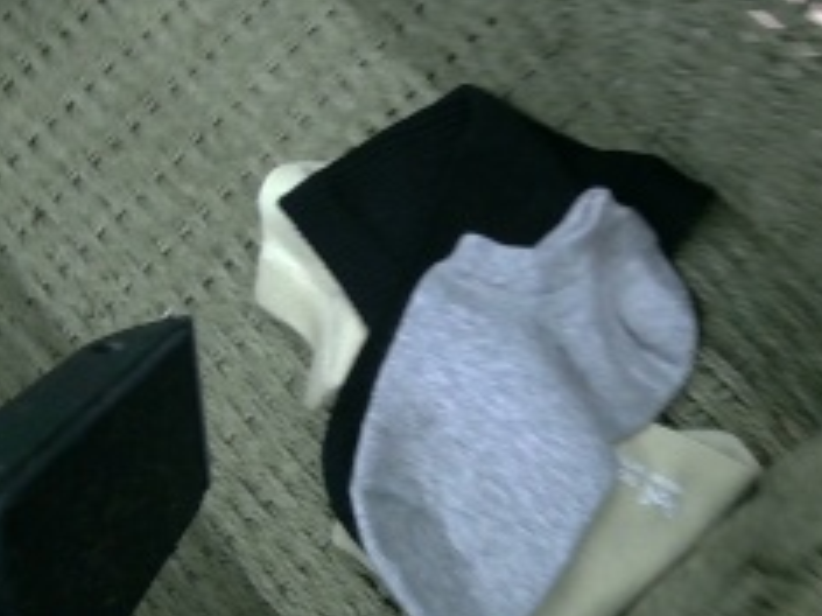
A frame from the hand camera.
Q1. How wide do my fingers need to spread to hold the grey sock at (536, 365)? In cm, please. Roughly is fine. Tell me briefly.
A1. A grasp on the grey sock at (536, 365) requires a jaw opening of about 7 cm.

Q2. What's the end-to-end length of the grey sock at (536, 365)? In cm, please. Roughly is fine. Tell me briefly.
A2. The longest side of the grey sock at (536, 365) is approximately 13 cm.

